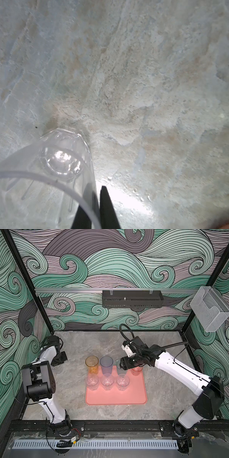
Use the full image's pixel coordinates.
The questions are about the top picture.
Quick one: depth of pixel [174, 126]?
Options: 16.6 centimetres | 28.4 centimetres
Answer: 16.6 centimetres
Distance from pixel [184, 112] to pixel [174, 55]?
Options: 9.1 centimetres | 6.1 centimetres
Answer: 6.1 centimetres
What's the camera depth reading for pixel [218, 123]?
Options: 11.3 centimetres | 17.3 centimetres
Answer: 17.3 centimetres
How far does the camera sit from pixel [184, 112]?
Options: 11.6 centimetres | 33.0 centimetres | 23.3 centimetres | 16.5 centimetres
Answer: 16.5 centimetres
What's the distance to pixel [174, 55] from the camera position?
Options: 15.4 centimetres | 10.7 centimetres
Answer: 15.4 centimetres
